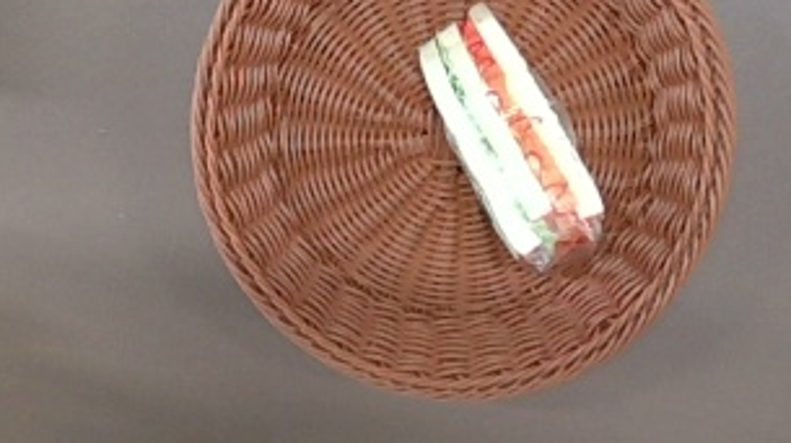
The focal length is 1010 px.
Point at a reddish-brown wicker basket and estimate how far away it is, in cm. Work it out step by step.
Location: (343, 213)
Opposite edges: (195, 124), (732, 124)
Apparent size = 732 - 195 = 537 px
True size ≈ 28.9 cm
Distance from the camera = focal length · true size / apparent size = 1010 · 28.9 / 537 = 54.4 cm
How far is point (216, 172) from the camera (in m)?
0.562
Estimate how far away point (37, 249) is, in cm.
63.5
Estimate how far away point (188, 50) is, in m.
0.599
